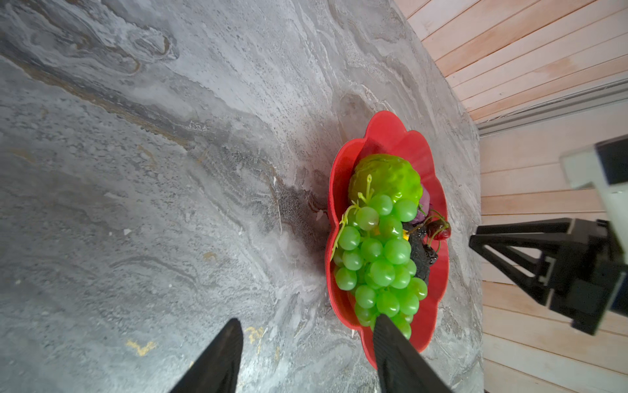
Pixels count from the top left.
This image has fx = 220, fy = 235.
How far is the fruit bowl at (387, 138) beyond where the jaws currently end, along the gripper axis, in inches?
8.0 inches

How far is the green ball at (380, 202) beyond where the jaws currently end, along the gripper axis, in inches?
4.0 inches

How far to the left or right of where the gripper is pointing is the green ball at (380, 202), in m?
0.063 metres right

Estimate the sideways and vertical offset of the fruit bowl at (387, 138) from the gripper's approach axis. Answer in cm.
9.8 centimetres right, 3.4 centimetres up

